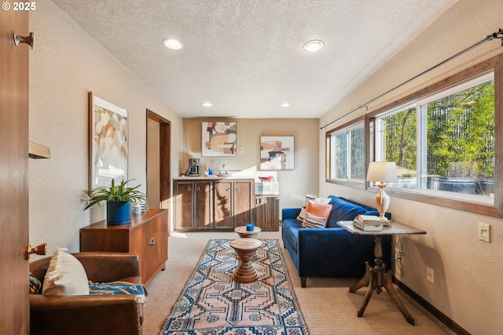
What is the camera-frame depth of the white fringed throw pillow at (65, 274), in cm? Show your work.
Edges: (42, 285), (88, 285)
Real size parallel to the image plane ≈ 26.3 cm
Size in the image = 88 - 42 = 46 px
Focal length ≈ 240 px
Depth = focal length · real size / size in the image = 240 · 26.3 / 46 = 137.2 cm
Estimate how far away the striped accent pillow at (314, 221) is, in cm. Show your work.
Edges: (302, 220), (325, 227)
Real size parallel to the image plane ≈ 30.9 cm
Size in the image = √((325 - 302)² + (227 - 220)²) = 24 px
Depth = focal length · real size / size in the image = 240 · 30.9 / 24 = 309.0 cm
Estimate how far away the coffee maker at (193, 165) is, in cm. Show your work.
Edges: (194, 158), (193, 175)
Real size parallel to the image plane ≈ 36.4 cm
Size in the image = √((194 - 193)² + (175 - 158)²) = 17 px
Depth = focal length · real size / size in the image = 240 · 36.4 / 17 = 513.9 cm
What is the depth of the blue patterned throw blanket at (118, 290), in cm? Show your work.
Edges: (88, 285), (148, 294)
Real size parallel to the image plane ≈ 38.9 cm
Size in the image = √((148 - 88)² + (294 - 285)²) = 61 px
Depth = focal length · real size / size in the image = 240 · 38.9 / 61 = 153.0 cm
